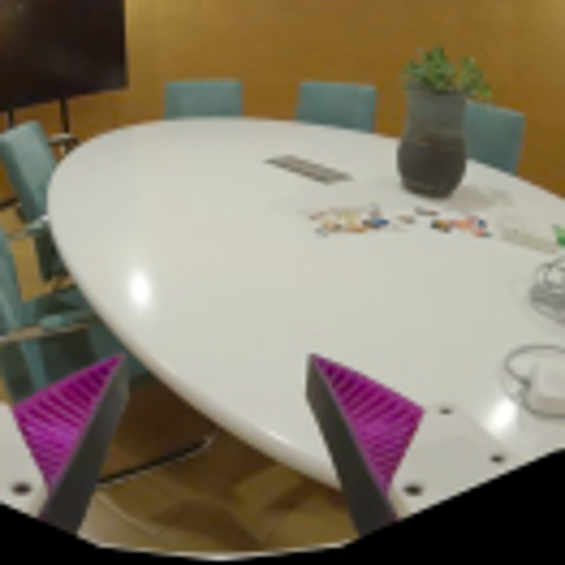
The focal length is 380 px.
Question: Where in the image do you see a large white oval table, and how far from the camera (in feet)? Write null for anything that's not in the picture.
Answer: column 213, row 256, 2 feet

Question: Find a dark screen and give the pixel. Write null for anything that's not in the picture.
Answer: column 23, row 45

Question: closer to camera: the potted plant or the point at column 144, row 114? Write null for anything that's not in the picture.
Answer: the potted plant

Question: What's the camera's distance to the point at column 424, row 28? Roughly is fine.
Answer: ~8 feet

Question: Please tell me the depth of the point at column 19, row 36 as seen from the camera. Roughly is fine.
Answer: ~5 feet

